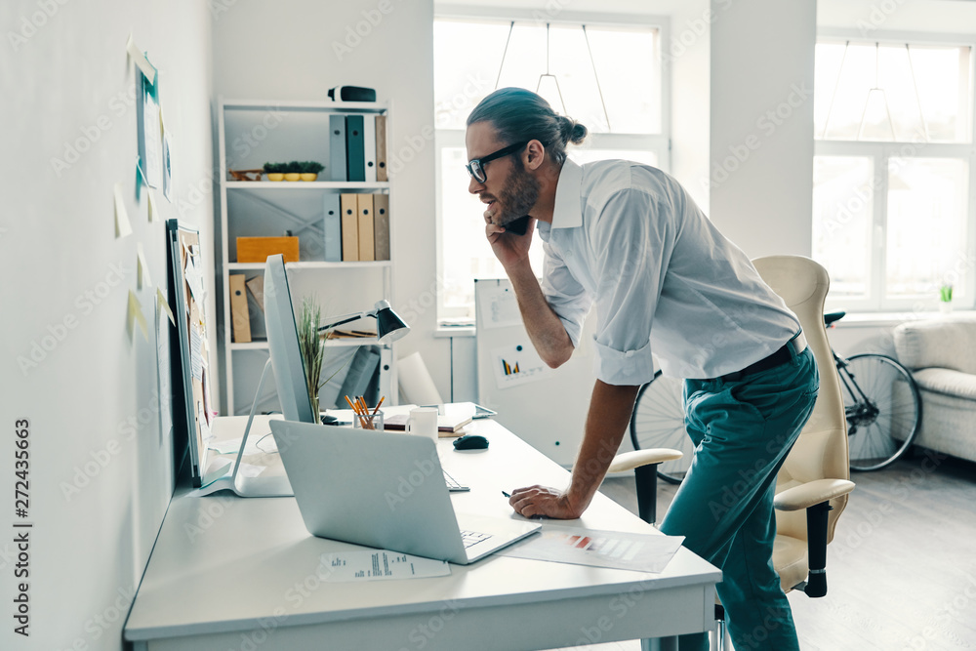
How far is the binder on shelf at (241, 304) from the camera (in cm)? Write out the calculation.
Edges: (237, 274), (242, 342)
Actual span ≈ 30.7 cm
Span in pixels = √((242 − 237)² + (342 − 274)²) = 68 px
Focal length ≈ 760 px
Depth = focal length × actual span ÷ span in pixels = 760 × 30.7 ÷ 68 = 343.1 cm
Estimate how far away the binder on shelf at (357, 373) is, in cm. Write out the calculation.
Edges: (368, 345), (368, 405)
Actual span ≈ 28.1 cm
Span in pixels = 405 − 345 = 60 px
Depth = focal length × actual span ÷ span in pixels = 760 × 28.1 ÷ 60 = 355.9 cm
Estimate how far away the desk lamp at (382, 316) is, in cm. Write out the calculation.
Edges: (320, 333), (390, 304)
Actual span ≈ 16.3 cm
Span in pixels = √((390 − 320)² + (333 − 304)²) = 76 px
Depth = focal length × actual span ÷ span in pixels = 760 × 16.3 ÷ 76 = 163.0 cm
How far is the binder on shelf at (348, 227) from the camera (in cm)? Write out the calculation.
Edges: (349, 193), (350, 261)
Actual span ≈ 30.7 cm
Span in pixels = √((350 − 349)² + (261 − 193)²) = 68 px
Depth = focal length × actual span ÷ span in pixels = 760 × 30.7 ÷ 68 = 343.1 cm
